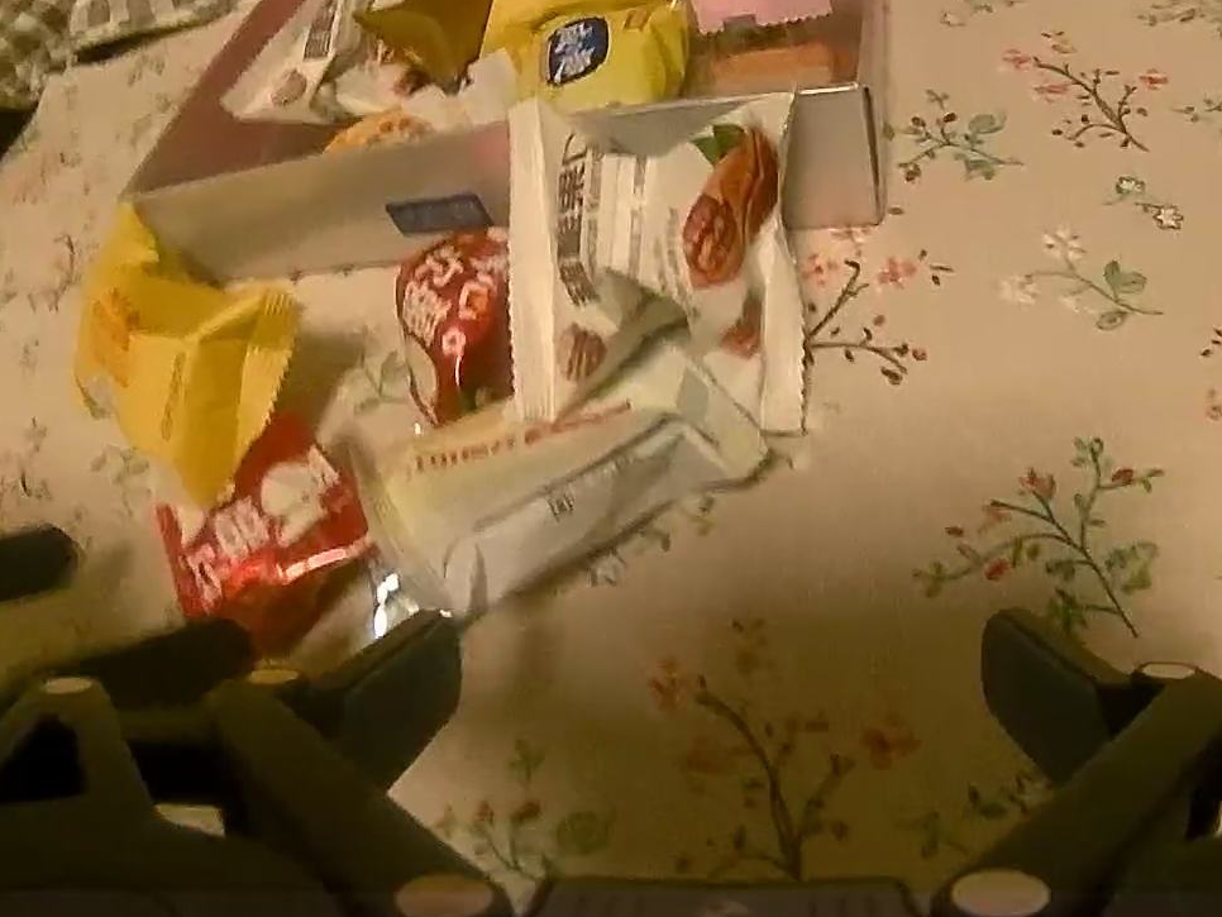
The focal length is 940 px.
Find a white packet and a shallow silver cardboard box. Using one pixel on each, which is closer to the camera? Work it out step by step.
White packet: pixel (485, 502), depth ~ 18.2 cm
Shallow silver cardboard box: pixel (246, 199), depth ~ 26.4 cm
Compare the depths: 18.2 < 26.4
Closer to the camera: white packet
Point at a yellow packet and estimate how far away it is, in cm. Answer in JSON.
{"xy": [182, 359], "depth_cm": 21.8}
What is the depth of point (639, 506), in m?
0.20
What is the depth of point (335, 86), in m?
0.30
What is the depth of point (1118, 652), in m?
0.17
